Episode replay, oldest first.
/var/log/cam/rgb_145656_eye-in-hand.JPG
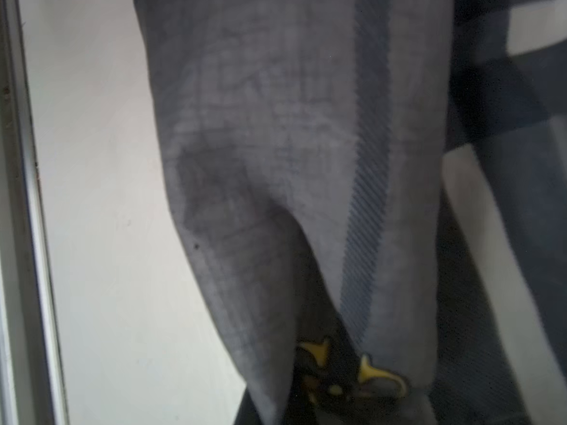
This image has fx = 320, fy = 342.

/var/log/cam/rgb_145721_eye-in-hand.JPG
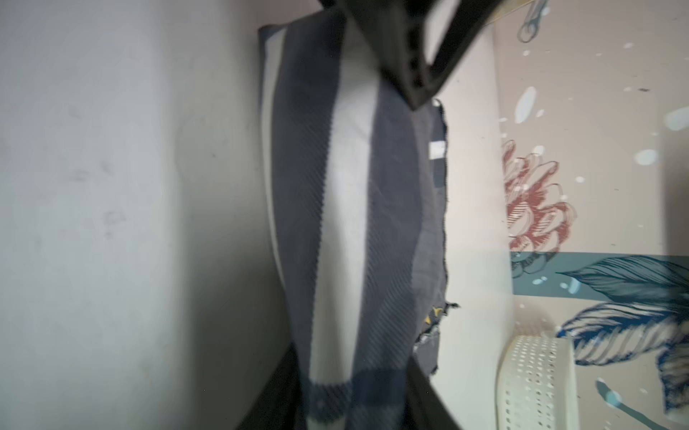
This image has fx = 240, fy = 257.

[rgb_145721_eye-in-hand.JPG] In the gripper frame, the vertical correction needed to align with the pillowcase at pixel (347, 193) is 6.2 centimeters up.
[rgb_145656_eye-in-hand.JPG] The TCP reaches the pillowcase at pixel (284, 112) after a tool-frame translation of 0.3 centimeters right, 7.2 centimeters up and 0.6 centimeters forward.
